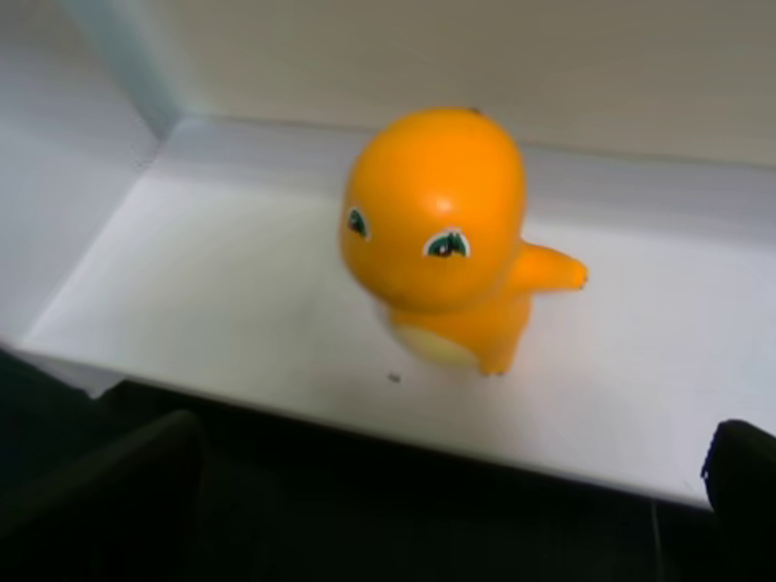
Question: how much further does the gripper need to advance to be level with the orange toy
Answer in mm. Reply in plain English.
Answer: The fingertips would draw even with the orange toy after a forward move of 74 millimeters.

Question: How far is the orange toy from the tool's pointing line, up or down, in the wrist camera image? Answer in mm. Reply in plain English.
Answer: The up/down offset of the orange toy from the tool axis, in the end effector's frame, is 15 millimeters up.

